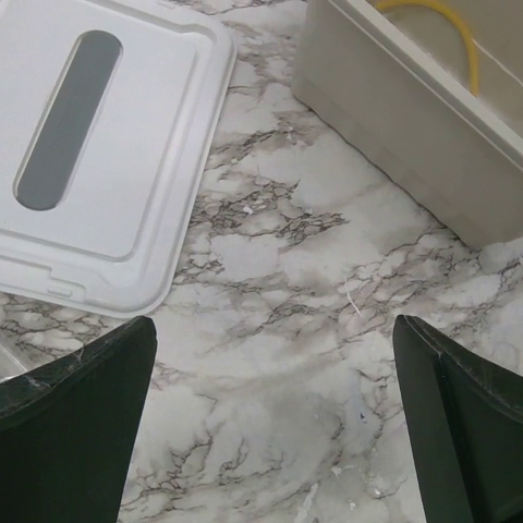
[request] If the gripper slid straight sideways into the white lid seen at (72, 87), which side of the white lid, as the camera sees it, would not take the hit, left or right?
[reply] Left
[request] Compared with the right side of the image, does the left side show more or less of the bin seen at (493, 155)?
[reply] Less
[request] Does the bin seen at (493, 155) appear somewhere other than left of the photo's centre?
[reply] Yes
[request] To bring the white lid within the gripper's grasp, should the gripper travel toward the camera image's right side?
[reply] No
